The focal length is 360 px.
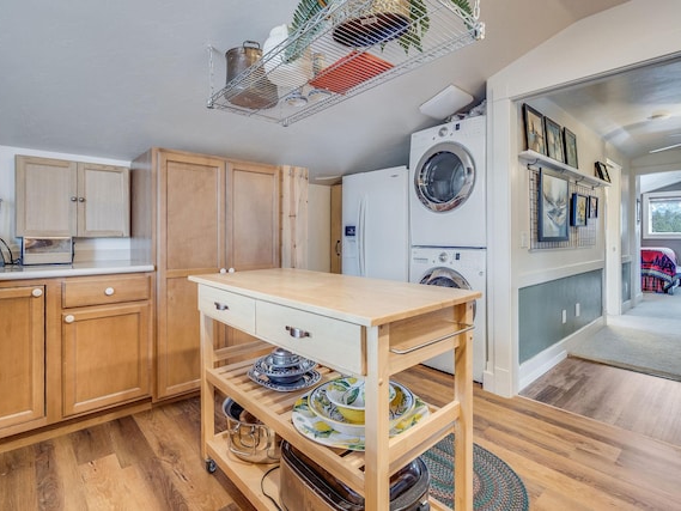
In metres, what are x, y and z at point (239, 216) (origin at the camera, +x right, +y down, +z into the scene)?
(-0.73, -0.29, 2.61)

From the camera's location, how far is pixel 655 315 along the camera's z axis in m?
4.75

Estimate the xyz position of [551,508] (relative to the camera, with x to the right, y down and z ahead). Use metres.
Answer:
(0.86, 1.03, 1.43)

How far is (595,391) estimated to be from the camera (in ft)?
8.29

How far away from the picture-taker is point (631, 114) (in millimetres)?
3512

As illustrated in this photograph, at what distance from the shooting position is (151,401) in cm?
231

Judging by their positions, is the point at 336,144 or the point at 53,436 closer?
the point at 53,436

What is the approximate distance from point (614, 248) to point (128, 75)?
18.3 ft

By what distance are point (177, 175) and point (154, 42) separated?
0.80 meters

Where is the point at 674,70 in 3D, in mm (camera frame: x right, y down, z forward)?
(2434, -1352, 2549)

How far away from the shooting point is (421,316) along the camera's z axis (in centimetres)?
104

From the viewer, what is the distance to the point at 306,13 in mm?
1302

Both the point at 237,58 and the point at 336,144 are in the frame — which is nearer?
the point at 237,58

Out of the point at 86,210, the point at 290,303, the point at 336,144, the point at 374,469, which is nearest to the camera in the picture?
the point at 374,469

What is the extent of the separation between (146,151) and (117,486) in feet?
6.43

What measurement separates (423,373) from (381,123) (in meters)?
2.06

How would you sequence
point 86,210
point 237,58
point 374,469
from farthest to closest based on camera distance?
1. point 86,210
2. point 237,58
3. point 374,469

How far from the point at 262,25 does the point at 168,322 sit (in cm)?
180

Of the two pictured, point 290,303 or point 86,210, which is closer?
point 290,303

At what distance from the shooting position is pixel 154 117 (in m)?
2.23

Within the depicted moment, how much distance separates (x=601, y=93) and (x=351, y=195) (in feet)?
7.53

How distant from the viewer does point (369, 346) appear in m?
0.89

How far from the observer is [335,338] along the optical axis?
973 millimetres
